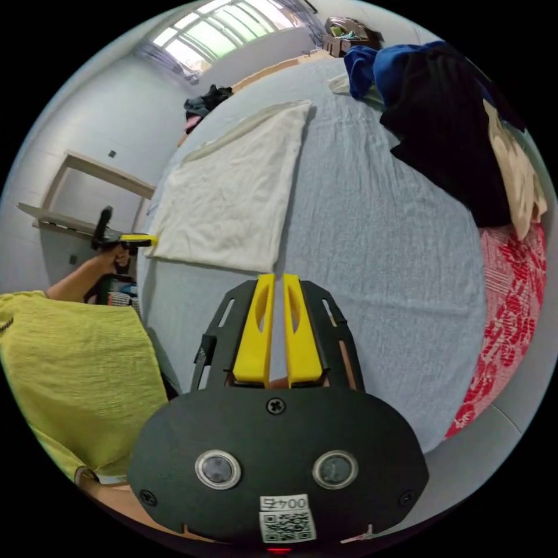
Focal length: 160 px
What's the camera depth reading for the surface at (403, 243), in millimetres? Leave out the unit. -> 214
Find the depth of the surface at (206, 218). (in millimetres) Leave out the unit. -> 440
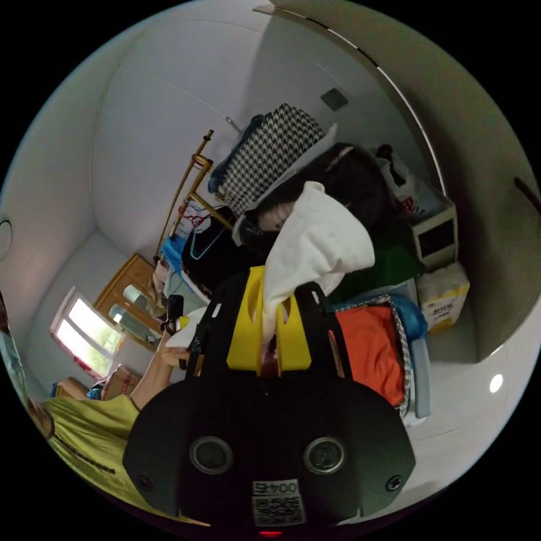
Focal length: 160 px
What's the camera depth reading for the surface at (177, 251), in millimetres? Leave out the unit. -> 1490
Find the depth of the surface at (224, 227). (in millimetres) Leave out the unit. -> 1141
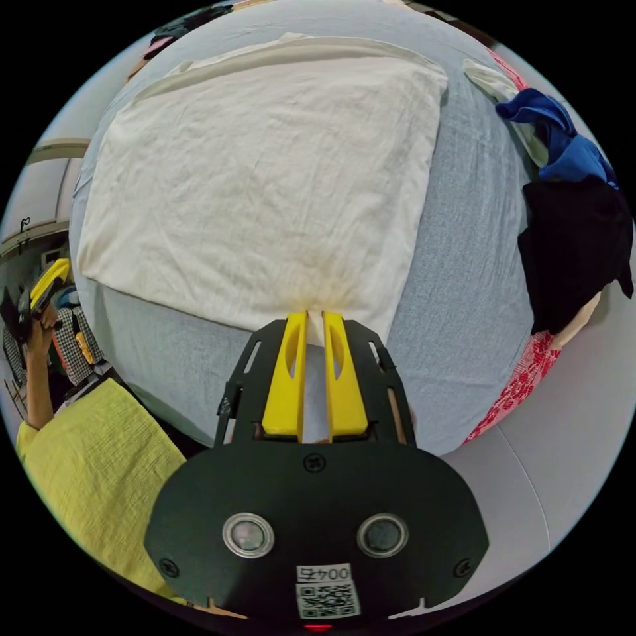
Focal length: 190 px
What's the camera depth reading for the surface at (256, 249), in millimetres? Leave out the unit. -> 233
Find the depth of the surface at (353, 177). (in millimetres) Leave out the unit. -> 186
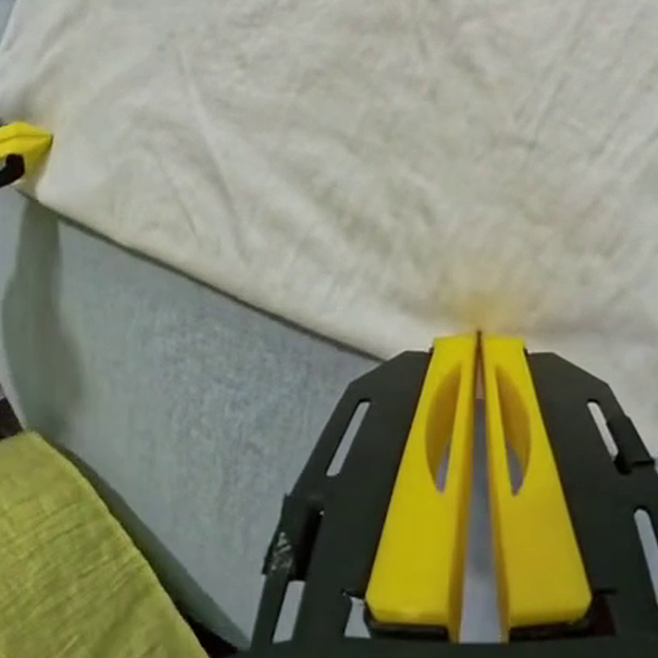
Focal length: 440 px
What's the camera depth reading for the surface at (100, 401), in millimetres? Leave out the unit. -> 467
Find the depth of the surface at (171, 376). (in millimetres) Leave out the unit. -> 397
